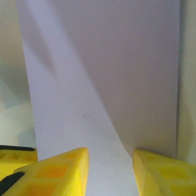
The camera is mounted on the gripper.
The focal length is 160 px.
Move the jaws to point at the sheet at [104, 73]: how far each way?
a. 0.5 centimeters to the left, then 4.6 centimeters down
b. 0.5 centimeters to the left, then 4.6 centimeters up
b.
Does the TCP fall short of the sheet at [104, 73] after 3 centimeters along its heading?
a. Yes
b. No
b.
